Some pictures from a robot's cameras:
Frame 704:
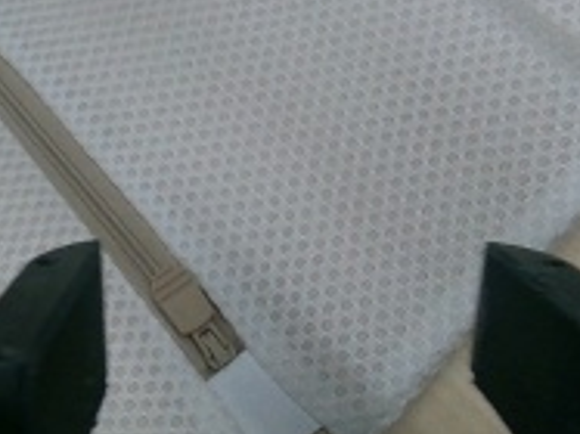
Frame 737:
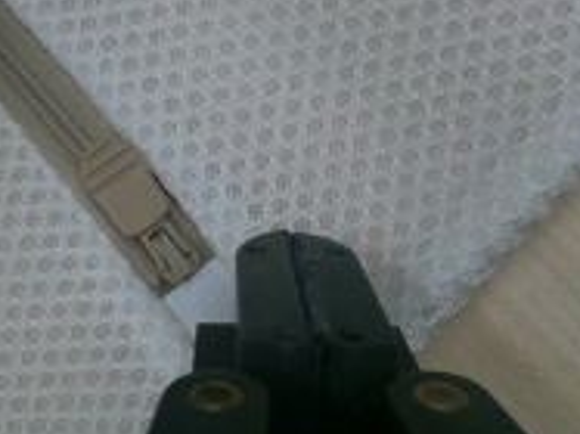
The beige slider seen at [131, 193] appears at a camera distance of 0.12 m.
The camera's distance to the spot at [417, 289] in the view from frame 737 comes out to 0.11 m.
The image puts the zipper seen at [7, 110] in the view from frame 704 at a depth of 0.18 m.
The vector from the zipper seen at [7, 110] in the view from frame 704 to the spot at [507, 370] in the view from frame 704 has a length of 0.15 m.
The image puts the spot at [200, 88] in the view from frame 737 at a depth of 0.12 m.
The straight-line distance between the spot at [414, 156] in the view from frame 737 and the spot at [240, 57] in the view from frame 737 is 0.04 m.
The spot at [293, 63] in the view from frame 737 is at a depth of 0.12 m.
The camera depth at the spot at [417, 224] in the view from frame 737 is 0.12 m.
